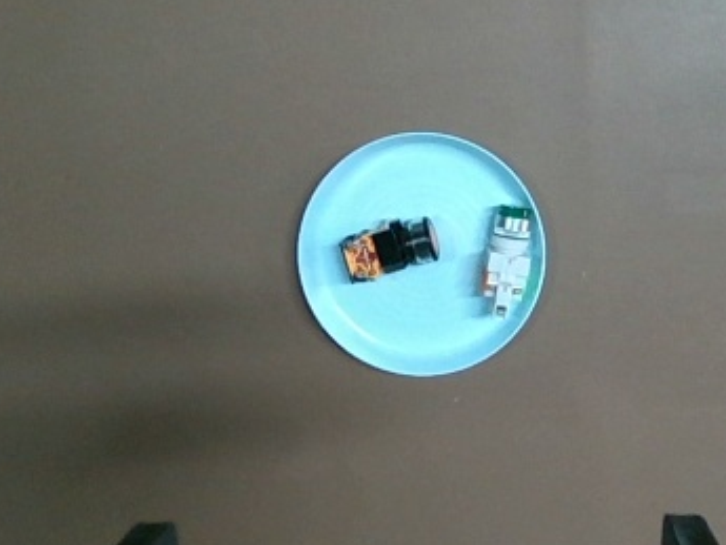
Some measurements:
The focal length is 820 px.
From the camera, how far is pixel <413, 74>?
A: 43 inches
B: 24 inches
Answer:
B
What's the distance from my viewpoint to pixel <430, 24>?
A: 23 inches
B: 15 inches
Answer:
A
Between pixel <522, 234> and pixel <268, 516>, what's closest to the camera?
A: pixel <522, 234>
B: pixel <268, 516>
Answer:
A
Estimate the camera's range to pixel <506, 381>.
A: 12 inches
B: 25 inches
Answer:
B
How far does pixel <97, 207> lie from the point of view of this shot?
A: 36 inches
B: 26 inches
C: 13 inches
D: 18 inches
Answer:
B
